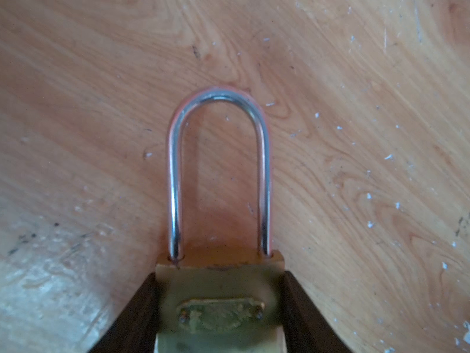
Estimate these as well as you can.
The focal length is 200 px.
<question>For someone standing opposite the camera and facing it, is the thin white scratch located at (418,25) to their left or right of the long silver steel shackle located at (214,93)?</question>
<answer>left</answer>
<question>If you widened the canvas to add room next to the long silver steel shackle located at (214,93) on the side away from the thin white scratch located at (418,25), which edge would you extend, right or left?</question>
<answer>left</answer>
